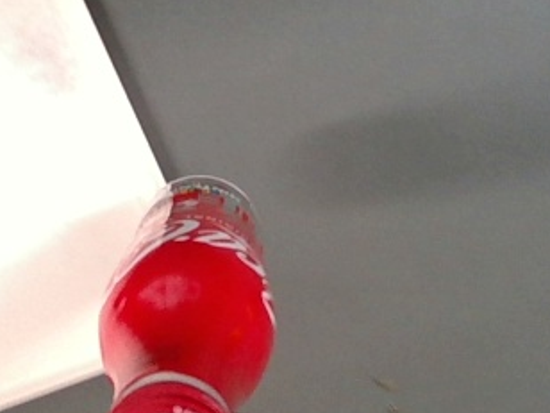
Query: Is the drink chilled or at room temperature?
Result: Can't tell from the photo
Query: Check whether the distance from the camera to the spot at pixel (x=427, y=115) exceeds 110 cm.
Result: No
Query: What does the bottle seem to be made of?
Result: Probably plastic
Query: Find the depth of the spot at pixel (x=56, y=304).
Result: 43.8 cm
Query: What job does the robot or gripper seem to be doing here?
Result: Possibly handling the bottle, but it's unclear
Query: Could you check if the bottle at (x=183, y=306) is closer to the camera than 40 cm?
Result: Yes
